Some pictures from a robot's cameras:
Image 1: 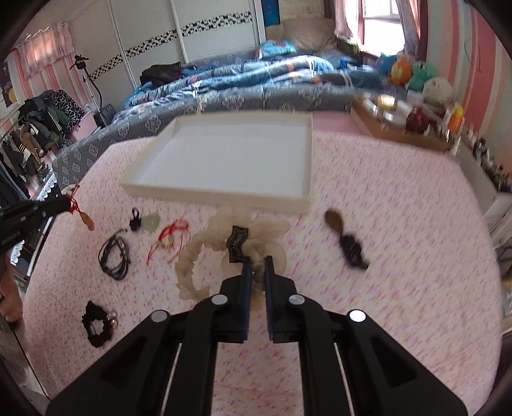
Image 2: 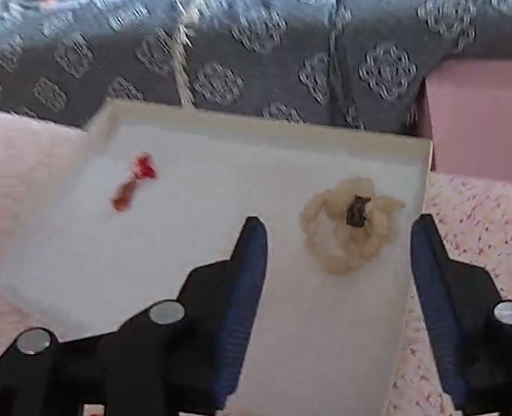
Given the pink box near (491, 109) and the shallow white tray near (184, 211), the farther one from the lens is the pink box.
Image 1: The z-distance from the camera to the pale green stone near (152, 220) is 27.3 centimetres.
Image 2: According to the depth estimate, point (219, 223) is 38.5 centimetres from the camera.
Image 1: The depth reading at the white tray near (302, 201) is 23.3 centimetres.
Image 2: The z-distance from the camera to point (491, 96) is 52.8 centimetres.
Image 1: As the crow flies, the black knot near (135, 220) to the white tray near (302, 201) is 24.8 centimetres.
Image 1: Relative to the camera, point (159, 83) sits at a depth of 158.8 centimetres.
